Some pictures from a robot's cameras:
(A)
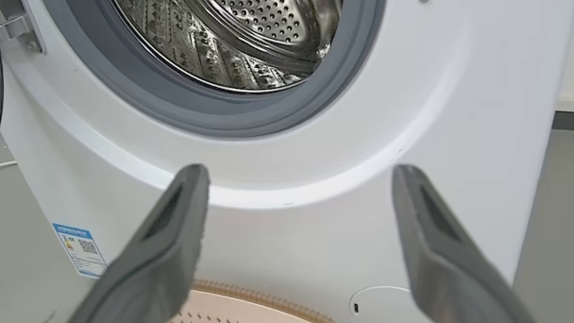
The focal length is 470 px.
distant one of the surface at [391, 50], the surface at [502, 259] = The surface at [502, 259]
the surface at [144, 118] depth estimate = 52.0 cm
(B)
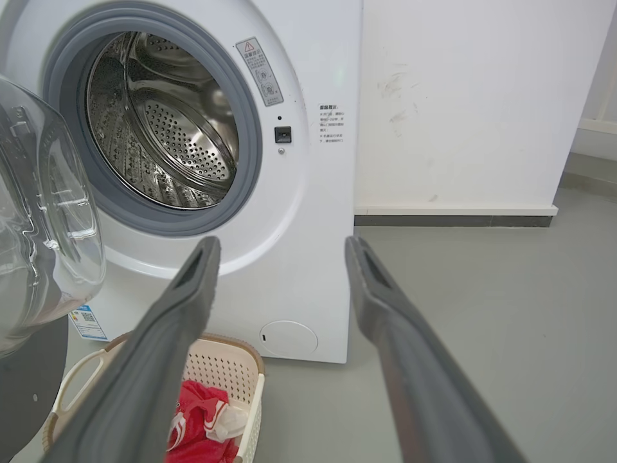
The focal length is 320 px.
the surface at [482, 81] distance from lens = 90.1 cm
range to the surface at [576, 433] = 56.0 cm
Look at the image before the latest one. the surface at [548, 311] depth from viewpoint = 64.0 cm
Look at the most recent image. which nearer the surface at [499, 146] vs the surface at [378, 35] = The surface at [378, 35]
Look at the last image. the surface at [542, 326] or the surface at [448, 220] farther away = The surface at [448, 220]
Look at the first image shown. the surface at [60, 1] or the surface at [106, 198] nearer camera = The surface at [60, 1]
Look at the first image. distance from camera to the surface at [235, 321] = 56.0 cm
